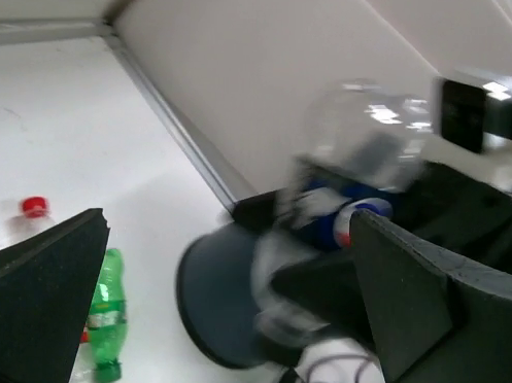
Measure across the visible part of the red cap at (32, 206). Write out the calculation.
Real span ~ 3.3 cm
Opposite edges: (20, 206), (48, 206)
Span in pixels = 48 - 20 = 28 px
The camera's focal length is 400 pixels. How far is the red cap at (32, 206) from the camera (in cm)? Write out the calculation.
Distance from the camera = focal length * real span / span in pixels = 400 * 3.3 / 28 = 47.1 cm
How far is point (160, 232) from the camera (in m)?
0.662
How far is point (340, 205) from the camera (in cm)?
20.5
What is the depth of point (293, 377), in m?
0.671
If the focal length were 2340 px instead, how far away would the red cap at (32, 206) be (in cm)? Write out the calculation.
Distance from the camera = focal length * real span / span in pixels = 2340 * 3.3 / 28 = 275.8 cm
